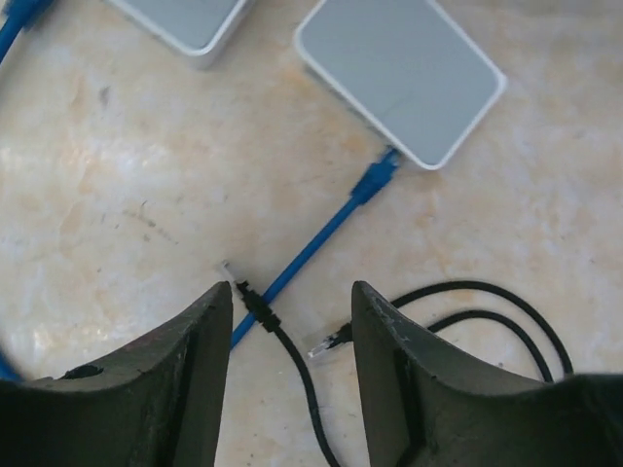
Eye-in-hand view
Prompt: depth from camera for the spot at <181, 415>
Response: Maybe 8.2 centimeters.

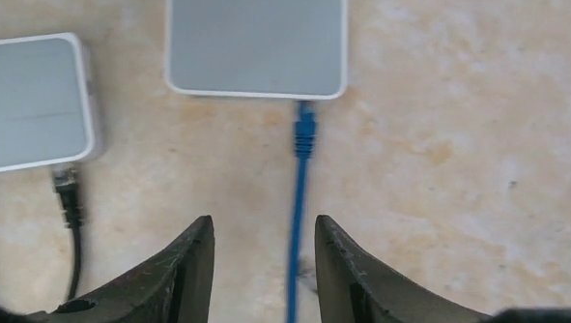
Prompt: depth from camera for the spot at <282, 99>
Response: Maybe 26.1 centimeters.

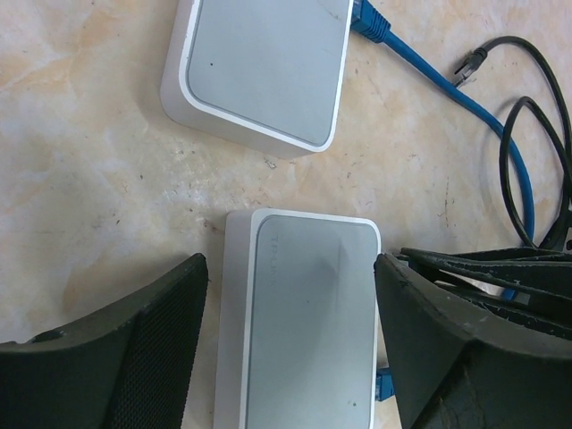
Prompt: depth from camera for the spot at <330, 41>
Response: Maybe 16.5 centimeters.

